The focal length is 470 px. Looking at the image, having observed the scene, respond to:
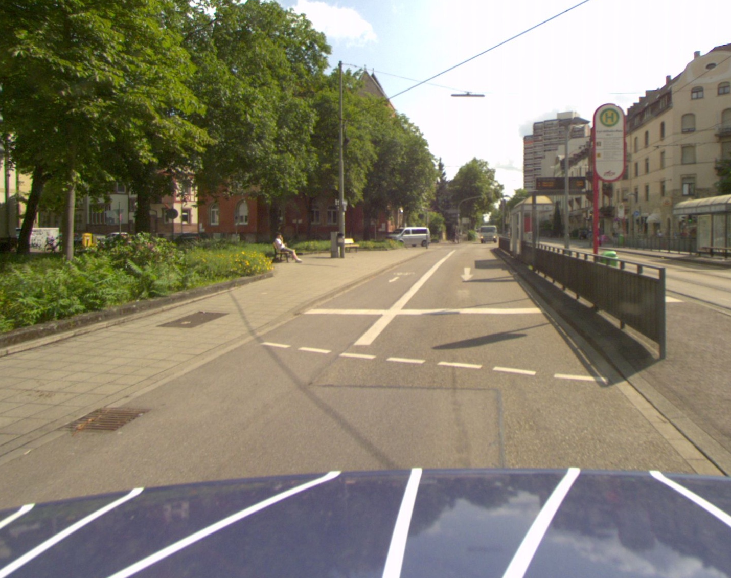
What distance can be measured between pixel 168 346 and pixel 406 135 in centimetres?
3431

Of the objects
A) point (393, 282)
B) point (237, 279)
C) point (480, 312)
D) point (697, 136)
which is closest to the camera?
point (480, 312)

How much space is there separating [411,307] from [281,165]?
36.6 feet

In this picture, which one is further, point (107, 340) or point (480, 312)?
point (480, 312)

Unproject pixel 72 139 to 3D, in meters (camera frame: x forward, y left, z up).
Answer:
(10.69, 6.34, 3.30)

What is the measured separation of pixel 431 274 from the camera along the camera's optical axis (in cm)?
1702

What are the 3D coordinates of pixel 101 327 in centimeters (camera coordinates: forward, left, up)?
(824, 422, -58)

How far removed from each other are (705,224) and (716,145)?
31408 mm

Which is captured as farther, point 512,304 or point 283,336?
point 512,304

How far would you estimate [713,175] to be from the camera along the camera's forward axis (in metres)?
44.1

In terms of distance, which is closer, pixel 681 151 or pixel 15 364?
pixel 15 364

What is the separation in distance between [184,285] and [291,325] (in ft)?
11.2

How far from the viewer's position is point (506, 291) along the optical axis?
11.9 meters

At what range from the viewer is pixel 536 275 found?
1446cm

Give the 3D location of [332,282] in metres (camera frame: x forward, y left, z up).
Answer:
(14.57, 0.91, 0.24)

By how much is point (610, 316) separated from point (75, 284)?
8578mm

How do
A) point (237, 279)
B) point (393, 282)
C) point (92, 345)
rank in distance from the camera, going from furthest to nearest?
point (393, 282)
point (237, 279)
point (92, 345)

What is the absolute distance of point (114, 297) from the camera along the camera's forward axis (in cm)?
908

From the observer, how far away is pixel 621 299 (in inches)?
241

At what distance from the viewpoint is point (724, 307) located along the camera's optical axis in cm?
888

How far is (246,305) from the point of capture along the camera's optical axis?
10744mm

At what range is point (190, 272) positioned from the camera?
1316 centimetres

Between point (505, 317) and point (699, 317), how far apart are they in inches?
125
